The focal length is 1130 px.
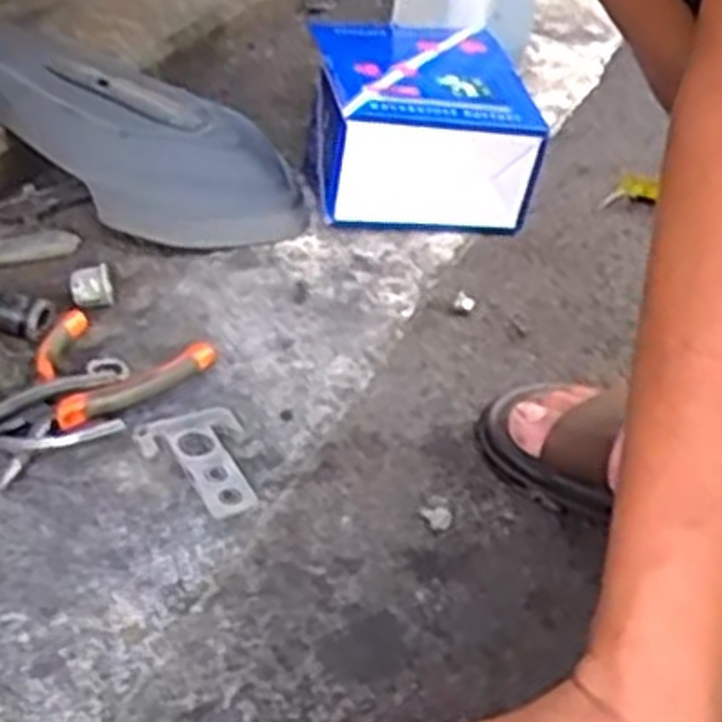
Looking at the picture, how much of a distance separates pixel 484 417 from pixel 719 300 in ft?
1.102

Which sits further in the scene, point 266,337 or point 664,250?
point 266,337

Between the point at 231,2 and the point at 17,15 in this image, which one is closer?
the point at 17,15

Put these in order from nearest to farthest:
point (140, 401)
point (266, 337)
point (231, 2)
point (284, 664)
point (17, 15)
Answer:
point (284, 664) → point (140, 401) → point (266, 337) → point (17, 15) → point (231, 2)

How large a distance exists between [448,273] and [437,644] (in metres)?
0.337

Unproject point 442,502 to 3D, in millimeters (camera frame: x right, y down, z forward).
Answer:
(45, 78, 619)

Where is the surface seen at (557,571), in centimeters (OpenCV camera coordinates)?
(10.2, 11.0, 59.1)

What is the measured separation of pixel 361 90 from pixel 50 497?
0.383 m

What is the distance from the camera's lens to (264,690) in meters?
0.507

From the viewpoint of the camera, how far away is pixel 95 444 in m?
0.602

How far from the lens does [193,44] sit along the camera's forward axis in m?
1.004

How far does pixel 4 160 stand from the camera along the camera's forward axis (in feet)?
2.596

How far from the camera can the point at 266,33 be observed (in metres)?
1.113

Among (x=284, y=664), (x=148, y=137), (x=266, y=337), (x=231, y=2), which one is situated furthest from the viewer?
(x=231, y=2)

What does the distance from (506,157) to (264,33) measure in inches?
15.41

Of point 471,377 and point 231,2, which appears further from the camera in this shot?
point 231,2

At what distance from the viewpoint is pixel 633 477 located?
33.3 centimetres

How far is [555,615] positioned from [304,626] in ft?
0.417

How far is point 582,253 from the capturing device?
2.827 ft

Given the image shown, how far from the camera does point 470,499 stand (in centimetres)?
62.5

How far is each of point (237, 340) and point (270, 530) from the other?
163mm

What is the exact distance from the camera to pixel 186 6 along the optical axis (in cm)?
102.5

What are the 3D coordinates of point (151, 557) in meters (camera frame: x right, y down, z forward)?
(-0.104, 0.097, 0.557)
